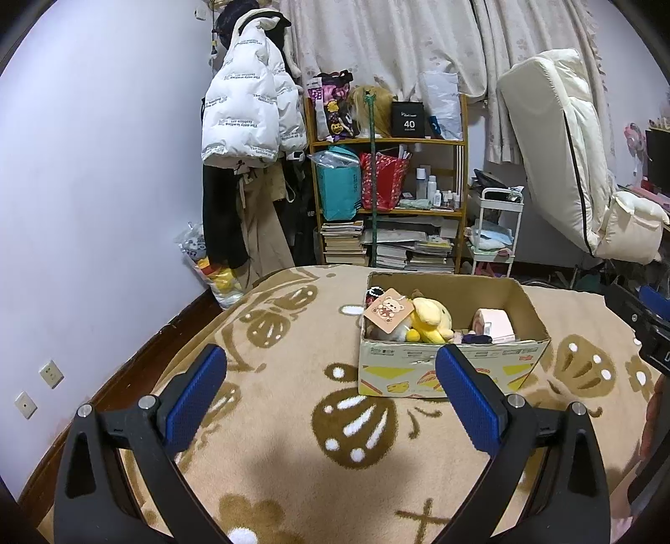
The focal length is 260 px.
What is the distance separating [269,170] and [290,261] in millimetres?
450

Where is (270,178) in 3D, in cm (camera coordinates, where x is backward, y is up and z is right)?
(-111.3, 43.8, -27.9)

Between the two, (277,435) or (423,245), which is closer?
(277,435)

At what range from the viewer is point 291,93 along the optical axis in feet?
2.828

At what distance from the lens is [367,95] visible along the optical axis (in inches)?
36.32

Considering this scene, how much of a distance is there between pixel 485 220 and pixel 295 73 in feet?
3.954

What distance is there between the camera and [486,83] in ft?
2.638

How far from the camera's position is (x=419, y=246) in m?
1.182

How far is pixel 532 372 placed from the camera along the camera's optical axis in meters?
0.298

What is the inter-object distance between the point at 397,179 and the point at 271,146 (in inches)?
21.87

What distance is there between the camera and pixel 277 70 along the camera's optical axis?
32.13 inches

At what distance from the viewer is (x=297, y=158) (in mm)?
1009

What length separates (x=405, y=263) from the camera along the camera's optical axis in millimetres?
1232

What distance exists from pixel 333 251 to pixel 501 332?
3.244 ft

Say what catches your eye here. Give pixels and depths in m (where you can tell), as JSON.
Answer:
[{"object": "yellow plush dog", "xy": [431, 322], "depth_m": 0.260}, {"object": "tan patterned blanket", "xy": [293, 402], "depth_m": 0.317}, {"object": "cluttered shelf", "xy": [390, 201], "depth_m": 1.100}, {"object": "white trolley", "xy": [496, 234], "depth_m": 0.960}, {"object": "open cardboard box", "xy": [519, 368], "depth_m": 0.251}, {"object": "cream recliner", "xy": [565, 168]}]

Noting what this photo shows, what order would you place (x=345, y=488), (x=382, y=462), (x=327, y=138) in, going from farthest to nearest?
1. (x=327, y=138)
2. (x=382, y=462)
3. (x=345, y=488)

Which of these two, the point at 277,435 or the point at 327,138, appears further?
the point at 327,138

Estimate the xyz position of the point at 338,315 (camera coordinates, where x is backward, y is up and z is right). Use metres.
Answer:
(-0.482, -0.080, 0.014)
